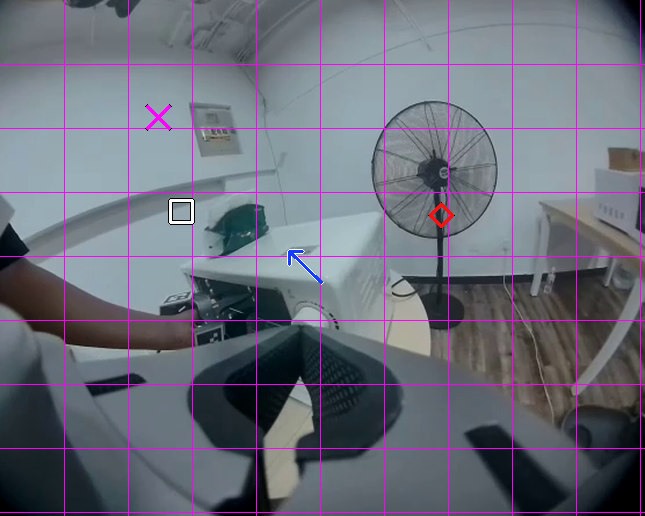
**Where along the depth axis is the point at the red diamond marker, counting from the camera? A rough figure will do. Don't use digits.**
Ninety-eight centimetres

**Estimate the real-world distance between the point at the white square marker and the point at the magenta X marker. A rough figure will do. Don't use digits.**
Eighty-one centimetres

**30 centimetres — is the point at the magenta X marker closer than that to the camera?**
Nope

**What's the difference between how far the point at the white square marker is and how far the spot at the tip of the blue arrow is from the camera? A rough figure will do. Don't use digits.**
Ninety centimetres

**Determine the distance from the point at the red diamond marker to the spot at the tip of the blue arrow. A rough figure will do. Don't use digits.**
One hundred eleven centimetres

